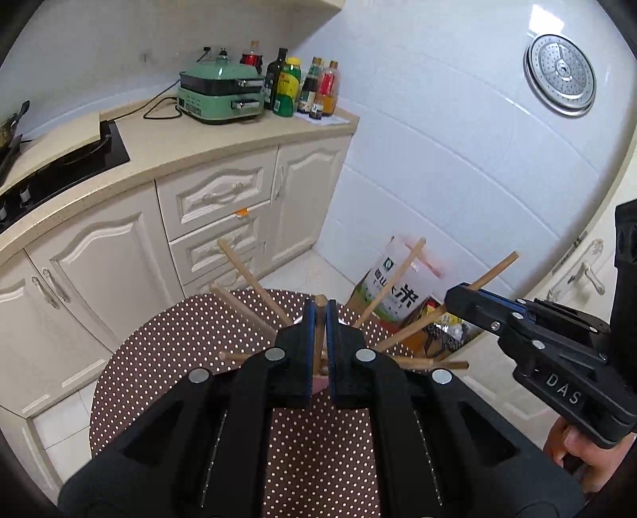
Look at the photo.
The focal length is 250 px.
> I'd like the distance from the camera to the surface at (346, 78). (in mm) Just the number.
859
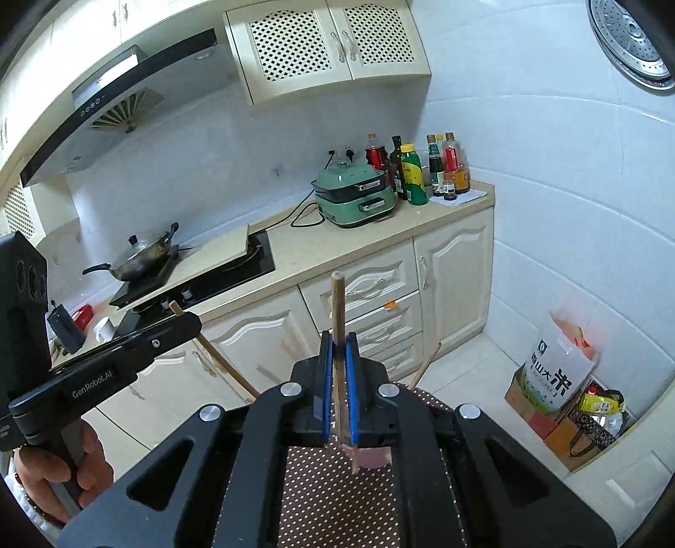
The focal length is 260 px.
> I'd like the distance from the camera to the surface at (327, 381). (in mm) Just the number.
82
